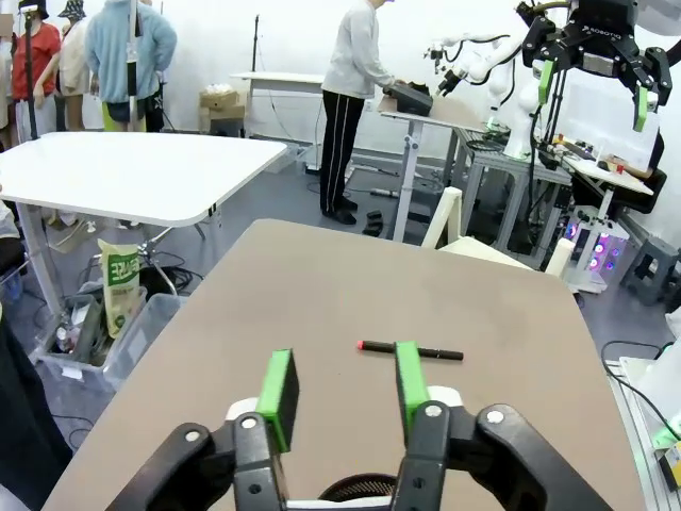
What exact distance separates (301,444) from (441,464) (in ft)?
0.968

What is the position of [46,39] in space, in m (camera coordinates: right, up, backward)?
(-1.945, 1.457, -1.673)

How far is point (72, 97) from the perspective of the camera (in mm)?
2570

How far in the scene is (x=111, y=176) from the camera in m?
0.868

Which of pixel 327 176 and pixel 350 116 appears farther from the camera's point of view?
pixel 327 176

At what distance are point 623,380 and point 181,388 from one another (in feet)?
2.535

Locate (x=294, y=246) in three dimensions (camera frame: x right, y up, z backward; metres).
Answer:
(-0.081, 0.026, -0.644)

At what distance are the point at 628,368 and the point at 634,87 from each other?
0.619 meters

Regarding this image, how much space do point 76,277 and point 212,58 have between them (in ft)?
9.799

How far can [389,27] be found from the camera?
3269 mm

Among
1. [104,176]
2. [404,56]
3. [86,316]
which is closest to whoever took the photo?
[104,176]

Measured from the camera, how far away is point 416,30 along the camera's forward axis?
324.2 centimetres

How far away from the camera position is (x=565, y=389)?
1.384 feet

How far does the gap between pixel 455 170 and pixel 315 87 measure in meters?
1.485

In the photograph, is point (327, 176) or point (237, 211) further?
point (237, 211)

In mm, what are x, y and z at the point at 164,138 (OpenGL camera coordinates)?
(-604, 417, -1168)

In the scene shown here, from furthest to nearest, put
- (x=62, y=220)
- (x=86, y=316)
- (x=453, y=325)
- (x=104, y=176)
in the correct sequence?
1. (x=62, y=220)
2. (x=86, y=316)
3. (x=104, y=176)
4. (x=453, y=325)

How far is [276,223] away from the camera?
2.337ft

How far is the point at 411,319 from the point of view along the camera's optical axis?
1.695ft

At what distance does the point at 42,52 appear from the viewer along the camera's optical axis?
5.617ft

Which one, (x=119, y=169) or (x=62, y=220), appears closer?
(x=119, y=169)

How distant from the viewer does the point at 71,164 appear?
3.102 feet

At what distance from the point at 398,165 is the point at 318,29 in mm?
1716
